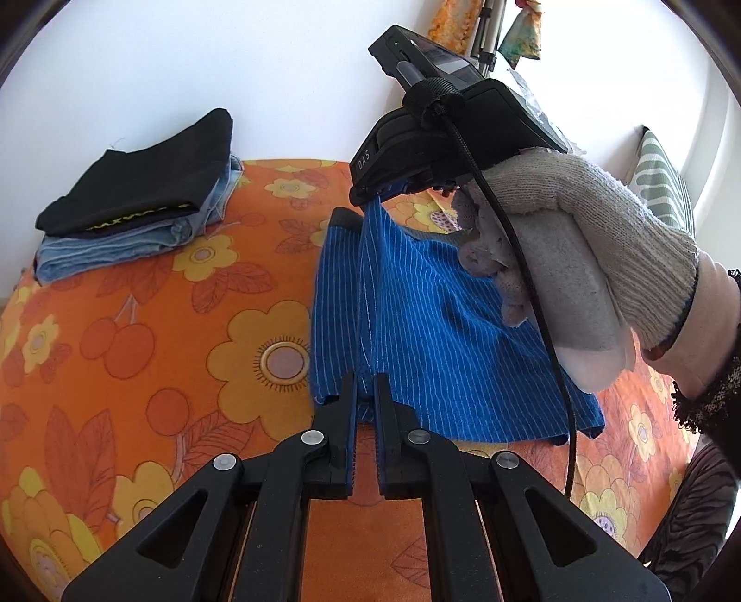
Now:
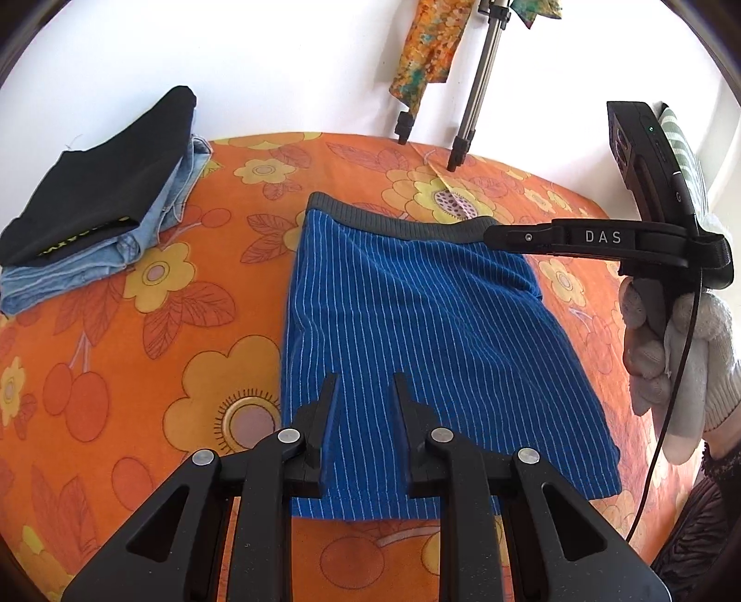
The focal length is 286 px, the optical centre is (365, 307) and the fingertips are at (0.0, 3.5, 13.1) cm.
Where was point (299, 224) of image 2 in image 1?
[323, 229]
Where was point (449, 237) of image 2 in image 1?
[449, 241]
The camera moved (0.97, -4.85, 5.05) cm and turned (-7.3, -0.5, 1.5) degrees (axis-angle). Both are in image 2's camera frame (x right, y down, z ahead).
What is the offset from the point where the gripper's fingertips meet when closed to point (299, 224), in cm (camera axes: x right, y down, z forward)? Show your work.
Same point in image 1: (323, 229)
Lens distortion: small
Without the rotation = (323, 229) rotated by (7.3, 0.5, -1.5) degrees = (321, 190)
Disparity in y = 190 - 224 = -34 px
Pixels from centre = 190 - 307 = -117 px
Depth = (focal length * move down - pixels from centre * move ahead) / disparity = (286 * (-4.85) - (-117) * 5.05) / (-34) = (-1387.1 - (-590.85)) / (-34) = -796.25 / (-34) = 23.4 cm
Right of the camera: about -5.7 cm
Down from the camera: about -7.2 cm
Offset = (right, down, depth) - fingertips = (-5.7, -7.2, 23.4) - (0.0, 3.5, 13.1) = (-5.7, -10.7, 10.3) cm
If I closed now, would that point be between the fingertips? no
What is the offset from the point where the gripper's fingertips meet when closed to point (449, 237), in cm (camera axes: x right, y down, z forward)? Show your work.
Same point in image 1: (449, 241)
Lens distortion: small
Without the rotation = (449, 241) rotated by (7.3, 0.5, -1.5) degrees = (453, 199)
Disparity in y = 199 - 237 = -38 px
Pixels from centre = 199 - 307 = -108 px
Depth = (focal length * move down - pixels from centre * move ahead) / disparity = (286 * (-4.85) - (-108) * 5.05) / (-38) = (-1387.1 - (-545.4)) / (-38) = -841.7 / (-38) = 22.2 cm
Right of the camera: about 6.9 cm
Down from the camera: about -5.8 cm
Offset = (right, down, depth) - fingertips = (6.9, -5.8, 22.2) - (0.0, 3.5, 13.1) = (6.9, -9.3, 9.1) cm
If I closed now, would that point be between the fingertips? no
